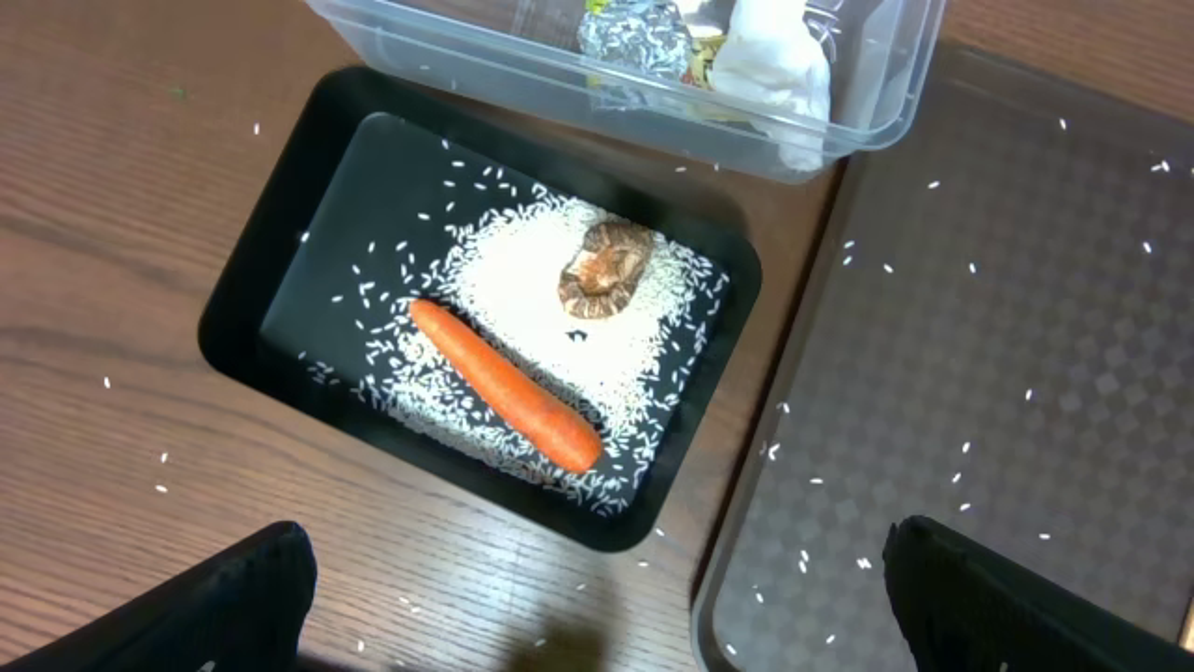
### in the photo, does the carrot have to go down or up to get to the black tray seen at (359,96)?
up

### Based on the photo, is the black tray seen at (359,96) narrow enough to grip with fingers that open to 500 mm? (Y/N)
Y.

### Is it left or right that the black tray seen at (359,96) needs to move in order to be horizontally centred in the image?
right

